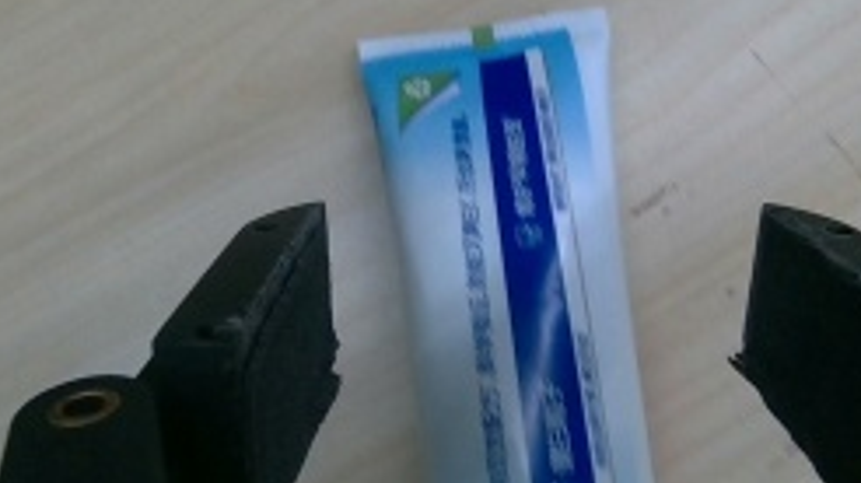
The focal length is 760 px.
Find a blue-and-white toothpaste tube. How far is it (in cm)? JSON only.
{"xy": [488, 96], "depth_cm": 15.8}
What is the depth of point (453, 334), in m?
0.143
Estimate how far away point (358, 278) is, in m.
0.171
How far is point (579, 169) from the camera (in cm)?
15.2
